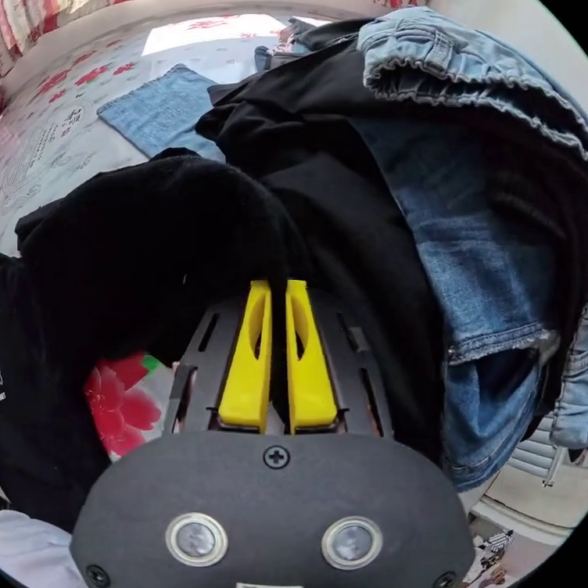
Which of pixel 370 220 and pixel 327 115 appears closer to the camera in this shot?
pixel 370 220

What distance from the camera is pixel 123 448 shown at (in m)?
0.223

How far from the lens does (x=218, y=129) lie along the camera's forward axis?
0.322m

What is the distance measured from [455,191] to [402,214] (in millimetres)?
56

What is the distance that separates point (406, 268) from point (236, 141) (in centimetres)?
30.9

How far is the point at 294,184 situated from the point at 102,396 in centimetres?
40.6

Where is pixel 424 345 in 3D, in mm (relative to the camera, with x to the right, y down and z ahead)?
(98, 39, 148)

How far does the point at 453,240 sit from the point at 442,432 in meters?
0.142

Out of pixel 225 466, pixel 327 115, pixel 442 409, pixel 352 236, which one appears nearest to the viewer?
pixel 225 466

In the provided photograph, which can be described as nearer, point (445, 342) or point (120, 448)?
point (445, 342)

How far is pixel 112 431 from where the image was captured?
22.5 centimetres

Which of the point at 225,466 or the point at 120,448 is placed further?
the point at 120,448

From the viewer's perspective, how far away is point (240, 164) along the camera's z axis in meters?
0.304

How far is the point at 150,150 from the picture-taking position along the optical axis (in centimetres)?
31.6

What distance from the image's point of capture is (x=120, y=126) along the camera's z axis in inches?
12.40

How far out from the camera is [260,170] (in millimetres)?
300

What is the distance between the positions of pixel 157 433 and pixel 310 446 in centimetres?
32.1

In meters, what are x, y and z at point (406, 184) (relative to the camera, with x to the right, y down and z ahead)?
(0.109, -0.101, 0.180)

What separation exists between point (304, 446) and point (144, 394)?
313mm

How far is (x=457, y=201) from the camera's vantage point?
13.9 centimetres

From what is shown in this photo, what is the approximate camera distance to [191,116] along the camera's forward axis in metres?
0.349

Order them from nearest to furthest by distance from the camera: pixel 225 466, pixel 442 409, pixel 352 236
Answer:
pixel 225 466, pixel 442 409, pixel 352 236

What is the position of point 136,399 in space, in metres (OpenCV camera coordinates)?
(-0.223, 0.156, 0.245)
